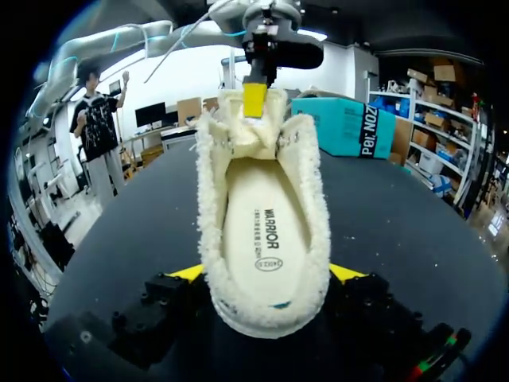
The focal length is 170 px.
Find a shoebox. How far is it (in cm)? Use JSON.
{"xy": [352, 127], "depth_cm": 33.7}
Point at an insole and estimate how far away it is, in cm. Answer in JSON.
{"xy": [266, 232], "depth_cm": 11.9}
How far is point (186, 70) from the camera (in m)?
2.080
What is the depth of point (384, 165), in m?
0.355
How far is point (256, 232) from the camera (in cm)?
11.8
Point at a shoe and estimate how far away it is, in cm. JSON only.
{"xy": [264, 248], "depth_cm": 10.5}
